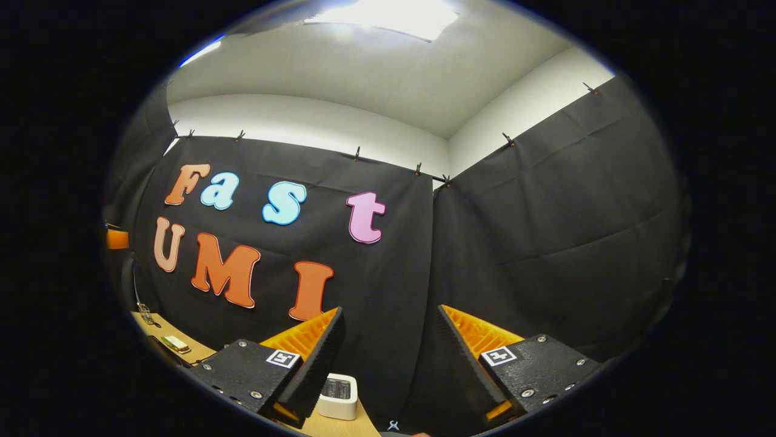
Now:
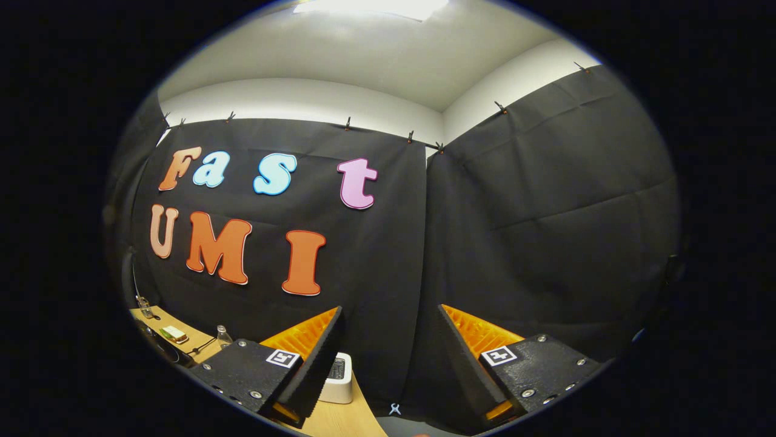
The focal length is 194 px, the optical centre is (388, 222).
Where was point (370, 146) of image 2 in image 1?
[379, 179]
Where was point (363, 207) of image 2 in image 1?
[371, 241]
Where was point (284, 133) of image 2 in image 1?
[293, 160]
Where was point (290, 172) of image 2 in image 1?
[299, 203]
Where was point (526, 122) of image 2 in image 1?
[533, 156]
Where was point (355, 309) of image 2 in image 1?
[360, 336]
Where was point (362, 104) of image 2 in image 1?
[370, 130]
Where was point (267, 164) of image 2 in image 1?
[276, 192]
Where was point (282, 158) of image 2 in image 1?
[292, 187]
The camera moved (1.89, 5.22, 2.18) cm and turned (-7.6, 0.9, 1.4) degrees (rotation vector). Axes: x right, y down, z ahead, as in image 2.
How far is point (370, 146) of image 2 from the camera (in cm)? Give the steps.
In image 1: (379, 179)
Lens distortion: too large to triangulate
Depth ≈ 85.2 cm
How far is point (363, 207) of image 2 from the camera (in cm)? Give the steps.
In image 1: (371, 241)
Lens distortion: small
Corrected for the turn = (371, 241) rotated by (7.6, -0.9, -1.4) degrees = (368, 216)
Disparity in y = 216 - 207 = 9 px, too small to triangulate
Depth ≈ 77.3 cm
